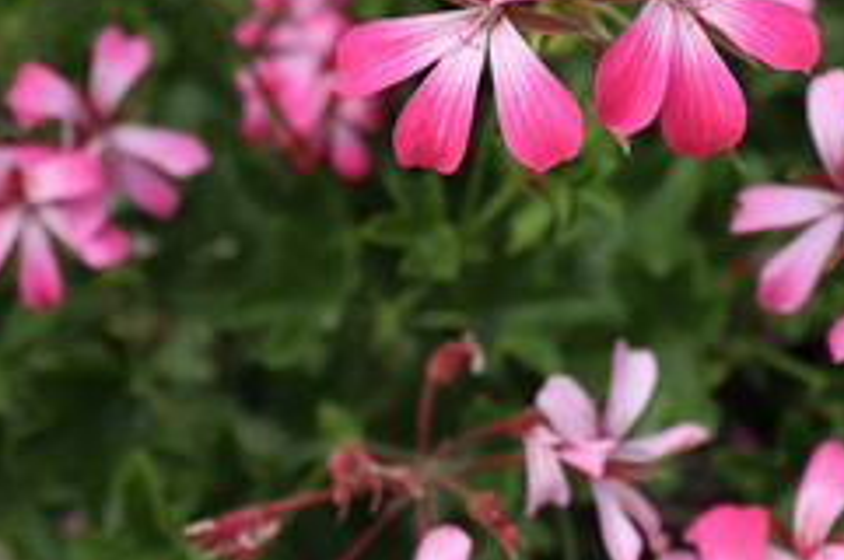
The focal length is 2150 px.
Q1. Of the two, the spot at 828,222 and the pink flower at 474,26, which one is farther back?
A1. The spot at 828,222

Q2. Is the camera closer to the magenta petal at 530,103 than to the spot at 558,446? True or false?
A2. True

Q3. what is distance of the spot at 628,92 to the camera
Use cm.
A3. Roughly 26.7 cm

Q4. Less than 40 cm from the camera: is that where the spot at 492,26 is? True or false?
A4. True

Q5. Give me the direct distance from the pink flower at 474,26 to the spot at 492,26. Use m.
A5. Roughly 0.002 m

